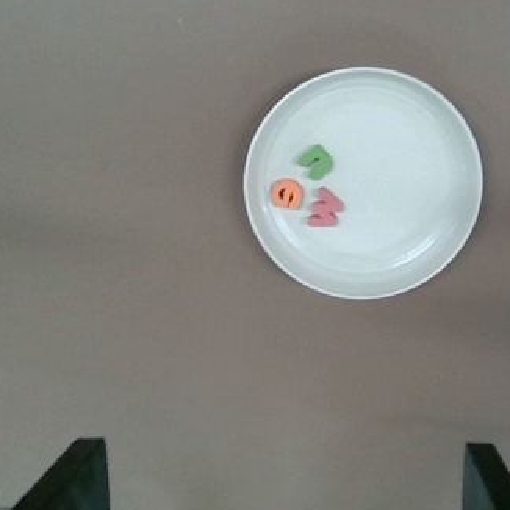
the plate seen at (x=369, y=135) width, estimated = 20 centimetres
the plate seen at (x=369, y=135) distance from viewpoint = 51 centimetres
